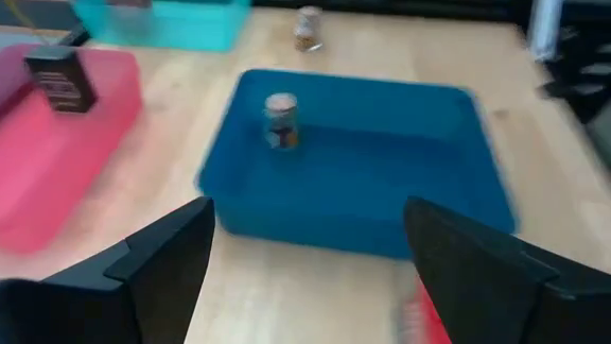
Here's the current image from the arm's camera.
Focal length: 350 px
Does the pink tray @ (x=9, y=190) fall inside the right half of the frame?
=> no
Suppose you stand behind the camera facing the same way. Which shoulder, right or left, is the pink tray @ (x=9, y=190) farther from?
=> right
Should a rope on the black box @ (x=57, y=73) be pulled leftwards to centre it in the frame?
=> no
